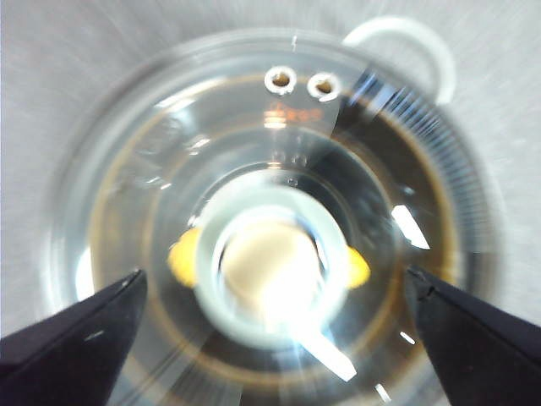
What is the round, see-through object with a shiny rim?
A glass lid
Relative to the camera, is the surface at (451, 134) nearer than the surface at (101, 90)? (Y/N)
Y.
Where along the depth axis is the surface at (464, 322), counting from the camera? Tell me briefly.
Approximately 9.9 cm.
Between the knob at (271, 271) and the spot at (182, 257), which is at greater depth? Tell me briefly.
My answer is the spot at (182, 257).
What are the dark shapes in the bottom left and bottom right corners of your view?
They are the fingers of your own gripper.
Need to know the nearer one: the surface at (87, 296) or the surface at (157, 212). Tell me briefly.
I'd say the surface at (87, 296).
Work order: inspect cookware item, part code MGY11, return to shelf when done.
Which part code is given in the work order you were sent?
The part code in the work order is MGY11.
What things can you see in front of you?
Glass lid with a knob, white loop, grey surface, dark gripper fingers
